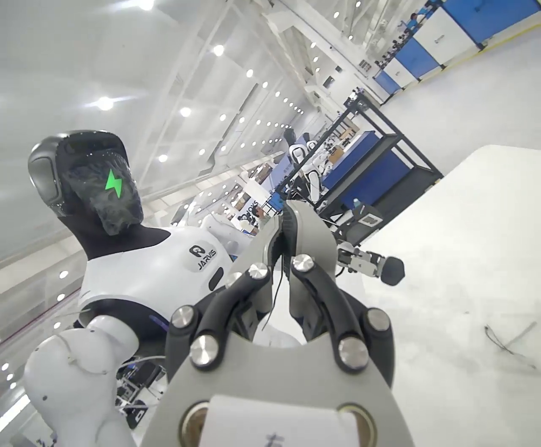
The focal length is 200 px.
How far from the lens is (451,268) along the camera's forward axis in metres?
0.469

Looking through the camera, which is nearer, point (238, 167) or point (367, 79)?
point (367, 79)

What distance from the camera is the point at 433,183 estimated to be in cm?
123.4

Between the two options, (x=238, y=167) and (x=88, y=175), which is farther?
(x=238, y=167)

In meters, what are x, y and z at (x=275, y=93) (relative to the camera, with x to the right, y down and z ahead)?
(-0.155, -3.926, 6.482)

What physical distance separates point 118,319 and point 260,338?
1.048 ft

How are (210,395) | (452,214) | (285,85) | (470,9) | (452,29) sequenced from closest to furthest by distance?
(210,395)
(452,214)
(470,9)
(452,29)
(285,85)

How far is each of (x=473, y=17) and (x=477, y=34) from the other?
24.1cm

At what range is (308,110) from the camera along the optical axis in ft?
22.496

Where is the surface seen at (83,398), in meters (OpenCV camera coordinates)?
(-0.296, 0.272, 0.252)

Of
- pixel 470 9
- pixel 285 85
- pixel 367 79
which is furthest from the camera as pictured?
pixel 285 85

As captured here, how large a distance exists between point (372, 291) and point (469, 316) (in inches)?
10.60

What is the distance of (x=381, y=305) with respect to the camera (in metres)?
0.557

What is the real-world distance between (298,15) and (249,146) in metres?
3.622

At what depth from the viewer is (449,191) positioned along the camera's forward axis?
2.141 feet

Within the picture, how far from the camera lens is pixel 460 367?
0.323 m

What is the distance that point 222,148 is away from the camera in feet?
21.302

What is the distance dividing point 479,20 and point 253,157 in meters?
5.883

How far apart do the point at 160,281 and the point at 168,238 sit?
0.355 ft

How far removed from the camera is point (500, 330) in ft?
1.021

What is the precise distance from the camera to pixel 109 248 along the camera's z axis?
0.390 metres

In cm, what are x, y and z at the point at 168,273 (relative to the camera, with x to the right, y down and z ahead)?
(-22.1, 11.6, 38.5)

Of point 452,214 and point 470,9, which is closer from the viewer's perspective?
point 452,214
